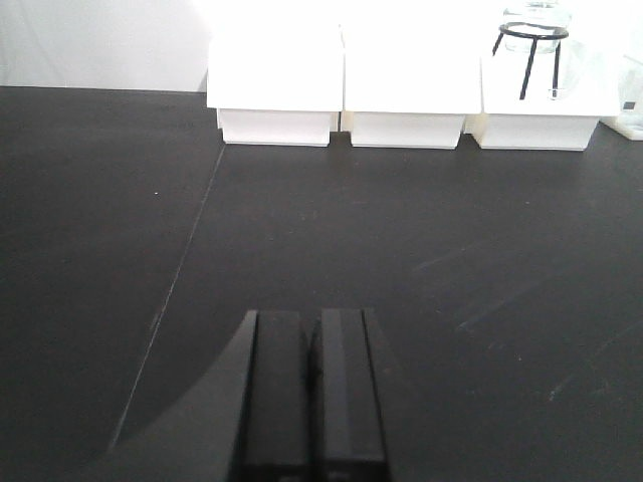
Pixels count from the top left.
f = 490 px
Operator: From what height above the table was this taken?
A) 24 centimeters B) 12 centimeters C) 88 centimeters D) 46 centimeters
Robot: A) 24 centimeters
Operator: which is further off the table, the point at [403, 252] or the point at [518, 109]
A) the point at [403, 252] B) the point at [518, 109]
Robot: B) the point at [518, 109]
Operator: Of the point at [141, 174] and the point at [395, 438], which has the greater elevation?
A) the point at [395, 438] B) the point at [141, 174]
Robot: A) the point at [395, 438]
